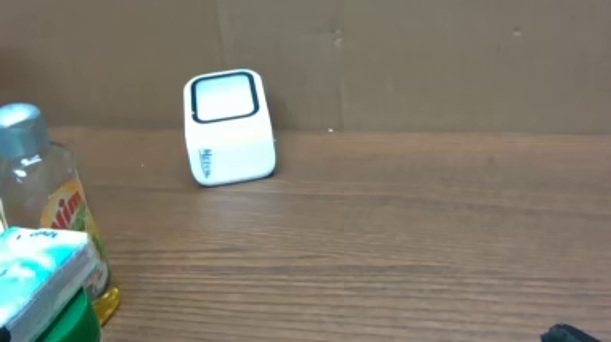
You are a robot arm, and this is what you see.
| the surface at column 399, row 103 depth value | 615 mm |
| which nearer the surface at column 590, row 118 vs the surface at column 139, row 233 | The surface at column 139, row 233 |
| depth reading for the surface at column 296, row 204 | 501 mm |
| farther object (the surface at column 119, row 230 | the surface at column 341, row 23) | The surface at column 341, row 23 |
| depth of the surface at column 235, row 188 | 539 mm |
